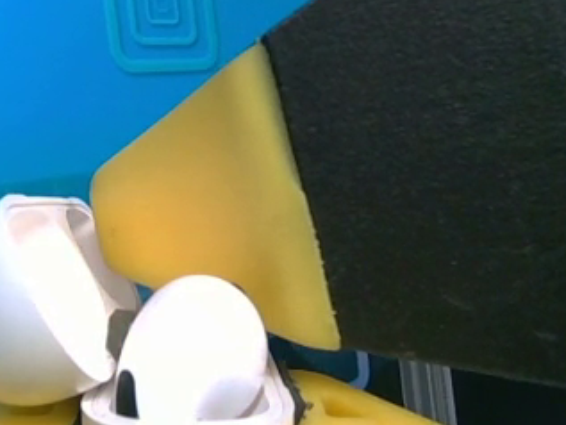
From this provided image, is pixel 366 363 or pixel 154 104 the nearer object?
pixel 154 104

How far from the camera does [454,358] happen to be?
0.257 feet

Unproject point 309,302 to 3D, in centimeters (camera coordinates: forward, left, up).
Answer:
(7.8, -0.3, -1.0)

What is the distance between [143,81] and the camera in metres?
0.553

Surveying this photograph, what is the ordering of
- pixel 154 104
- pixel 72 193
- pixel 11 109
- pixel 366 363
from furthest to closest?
pixel 366 363 > pixel 154 104 > pixel 72 193 > pixel 11 109

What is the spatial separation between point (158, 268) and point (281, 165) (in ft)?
0.084

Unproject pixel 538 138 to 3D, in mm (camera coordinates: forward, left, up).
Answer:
(74, -25, 8)

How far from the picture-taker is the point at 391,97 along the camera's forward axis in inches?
2.89

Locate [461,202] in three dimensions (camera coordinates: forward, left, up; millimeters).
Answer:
(76, -18, 1)

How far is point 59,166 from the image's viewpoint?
496 millimetres

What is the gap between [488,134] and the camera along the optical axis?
7.4 cm

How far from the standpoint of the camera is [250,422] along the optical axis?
0.064 m

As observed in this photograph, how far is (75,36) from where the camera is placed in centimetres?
50.7

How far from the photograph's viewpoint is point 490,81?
0.239 feet

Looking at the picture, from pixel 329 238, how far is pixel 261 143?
1.2 cm

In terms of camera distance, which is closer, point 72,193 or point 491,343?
point 491,343

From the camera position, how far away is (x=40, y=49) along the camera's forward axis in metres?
0.485

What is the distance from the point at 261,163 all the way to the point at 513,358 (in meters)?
0.033

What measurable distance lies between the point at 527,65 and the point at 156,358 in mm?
47

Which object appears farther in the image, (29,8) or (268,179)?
(29,8)

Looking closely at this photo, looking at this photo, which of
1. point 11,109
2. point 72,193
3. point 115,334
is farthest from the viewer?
point 72,193
